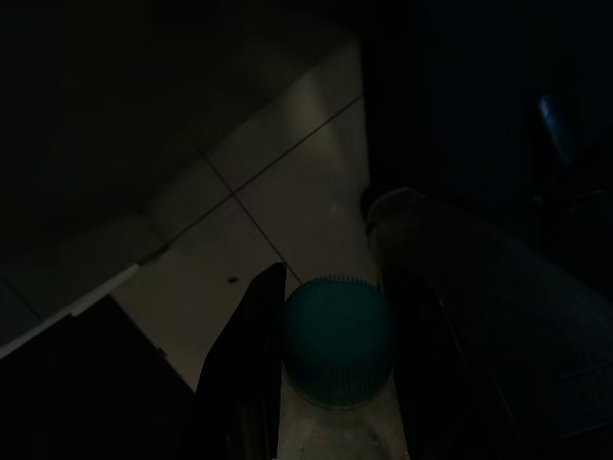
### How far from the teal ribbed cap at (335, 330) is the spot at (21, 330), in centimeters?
roughly 39.5 centimeters

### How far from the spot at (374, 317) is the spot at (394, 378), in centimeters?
roughly 2.0 centimeters

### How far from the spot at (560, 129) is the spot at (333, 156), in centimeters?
roughly 32.8 centimeters

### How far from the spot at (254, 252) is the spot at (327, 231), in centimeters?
roughly 12.5 centimeters

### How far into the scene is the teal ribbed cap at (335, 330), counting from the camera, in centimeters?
It's 8.6 centimeters away.

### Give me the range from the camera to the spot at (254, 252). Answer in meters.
Maybe 0.632 meters.

